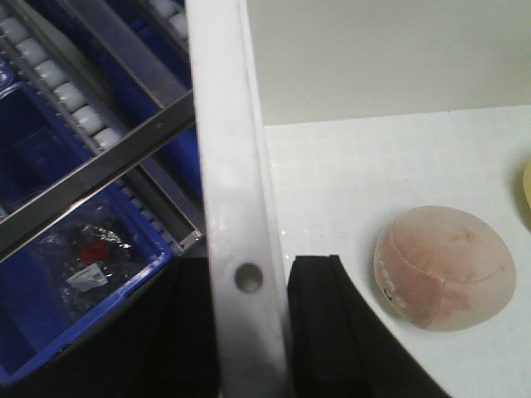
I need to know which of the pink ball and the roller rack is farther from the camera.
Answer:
roller rack
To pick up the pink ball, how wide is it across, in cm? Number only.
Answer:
8.0
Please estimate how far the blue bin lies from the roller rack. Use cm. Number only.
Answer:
53.5
